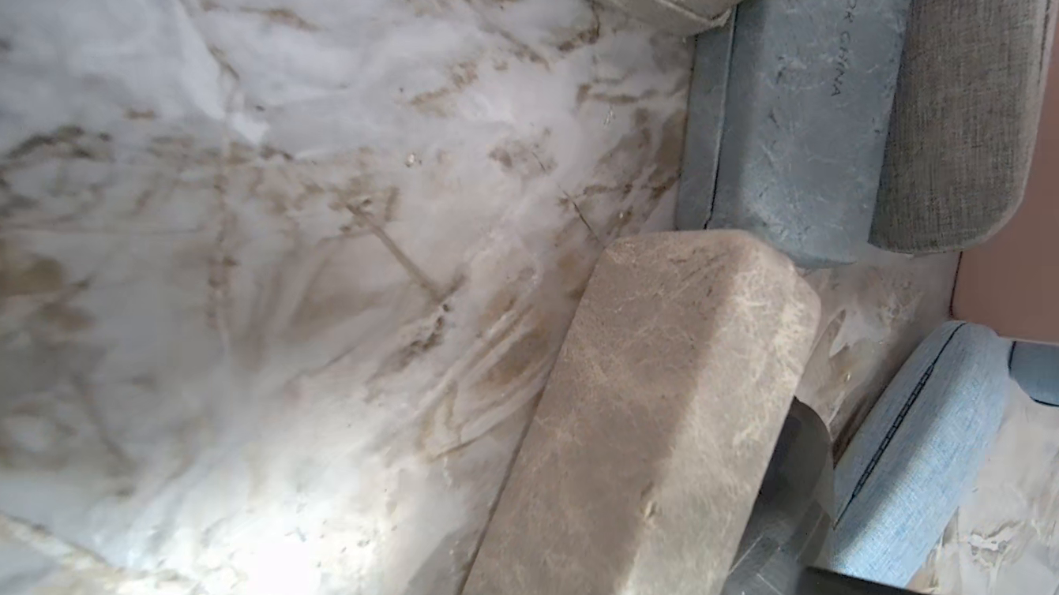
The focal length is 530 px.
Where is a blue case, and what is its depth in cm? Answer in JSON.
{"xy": [794, 72], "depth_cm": 15.8}
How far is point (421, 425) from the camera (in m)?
0.151
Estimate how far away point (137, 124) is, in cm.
11.0
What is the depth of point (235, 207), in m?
0.121
